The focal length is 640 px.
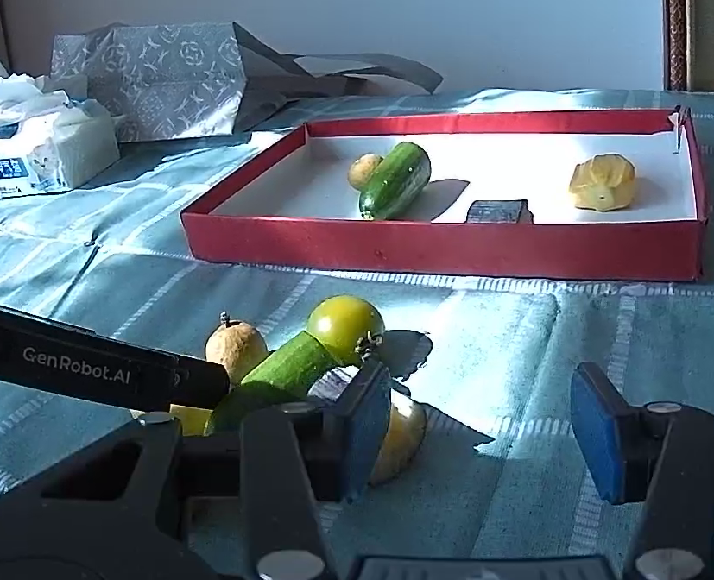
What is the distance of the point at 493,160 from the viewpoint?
46.4cm

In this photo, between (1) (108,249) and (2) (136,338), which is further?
(1) (108,249)

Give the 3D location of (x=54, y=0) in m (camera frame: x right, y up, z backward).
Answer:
(-0.620, 0.535, -1.080)

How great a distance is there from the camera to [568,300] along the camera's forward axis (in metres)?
0.308

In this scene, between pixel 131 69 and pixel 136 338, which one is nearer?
pixel 136 338

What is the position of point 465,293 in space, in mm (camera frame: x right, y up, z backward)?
(56, -2, -330)

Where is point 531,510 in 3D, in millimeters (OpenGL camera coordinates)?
(57, -77, -207)

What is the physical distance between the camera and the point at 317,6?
862mm

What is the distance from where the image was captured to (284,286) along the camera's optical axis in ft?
1.221

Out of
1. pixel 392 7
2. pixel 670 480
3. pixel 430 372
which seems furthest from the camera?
pixel 392 7

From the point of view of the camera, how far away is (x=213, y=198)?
0.437 meters

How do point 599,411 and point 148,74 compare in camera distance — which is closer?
point 599,411

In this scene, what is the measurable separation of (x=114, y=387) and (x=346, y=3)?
0.777 metres

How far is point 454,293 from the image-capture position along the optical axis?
0.335 m

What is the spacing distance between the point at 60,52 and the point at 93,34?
57 millimetres

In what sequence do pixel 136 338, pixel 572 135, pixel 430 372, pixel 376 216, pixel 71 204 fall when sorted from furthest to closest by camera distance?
pixel 71 204
pixel 572 135
pixel 376 216
pixel 136 338
pixel 430 372

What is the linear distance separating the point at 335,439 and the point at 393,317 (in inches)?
9.12

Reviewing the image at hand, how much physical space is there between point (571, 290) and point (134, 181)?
0.446m

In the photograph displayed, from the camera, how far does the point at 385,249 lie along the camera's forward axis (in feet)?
1.161

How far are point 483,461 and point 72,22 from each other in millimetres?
1186

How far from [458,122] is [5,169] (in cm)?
48.8

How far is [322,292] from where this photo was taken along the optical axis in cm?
35.9

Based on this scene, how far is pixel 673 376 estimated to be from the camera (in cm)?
24.6
